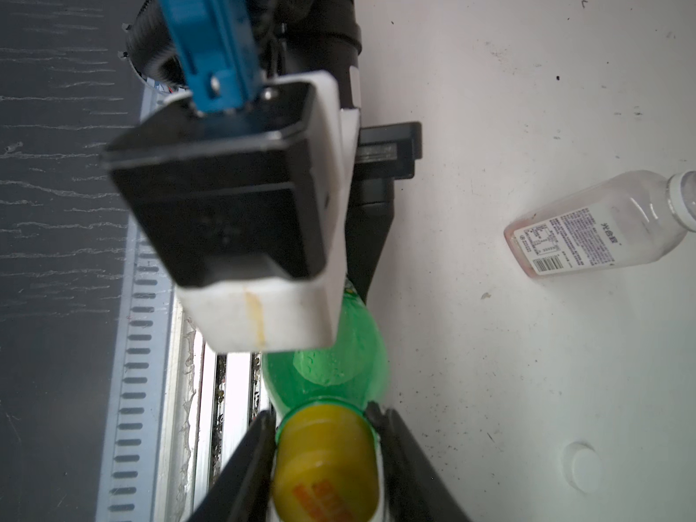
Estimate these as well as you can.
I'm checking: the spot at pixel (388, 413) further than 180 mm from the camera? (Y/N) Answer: N
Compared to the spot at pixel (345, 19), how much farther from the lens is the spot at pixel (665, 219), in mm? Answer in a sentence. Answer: Relative to the camera, the spot at pixel (665, 219) is deeper than the spot at pixel (345, 19) by 104 mm.
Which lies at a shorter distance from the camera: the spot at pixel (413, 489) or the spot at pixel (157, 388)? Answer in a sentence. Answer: Between the spot at pixel (413, 489) and the spot at pixel (157, 388), the one that comes first in depth is the spot at pixel (413, 489).
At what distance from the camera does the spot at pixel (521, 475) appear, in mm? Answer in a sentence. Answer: The camera is separated from the spot at pixel (521, 475) by 311 mm.
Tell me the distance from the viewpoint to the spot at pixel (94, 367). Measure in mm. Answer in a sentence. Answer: Looking through the camera, the spot at pixel (94, 367) is about 229 mm away.
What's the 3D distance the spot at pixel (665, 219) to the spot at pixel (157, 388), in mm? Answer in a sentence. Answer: A straight line from the spot at pixel (665, 219) to the spot at pixel (157, 388) would be 405 mm long.
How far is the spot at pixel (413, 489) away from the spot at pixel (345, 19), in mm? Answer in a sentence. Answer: As the crow flies, the spot at pixel (413, 489) to the spot at pixel (345, 19) is 149 mm.
